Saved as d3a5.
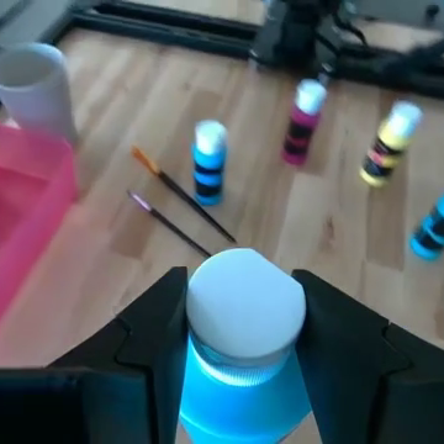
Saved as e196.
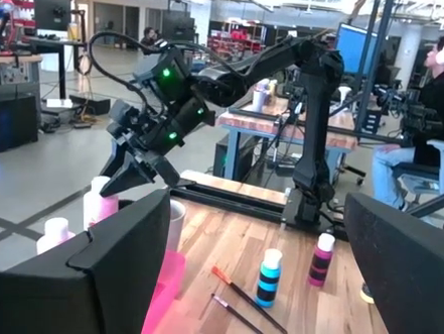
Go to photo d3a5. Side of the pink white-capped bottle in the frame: right.
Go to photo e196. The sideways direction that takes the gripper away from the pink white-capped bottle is right.
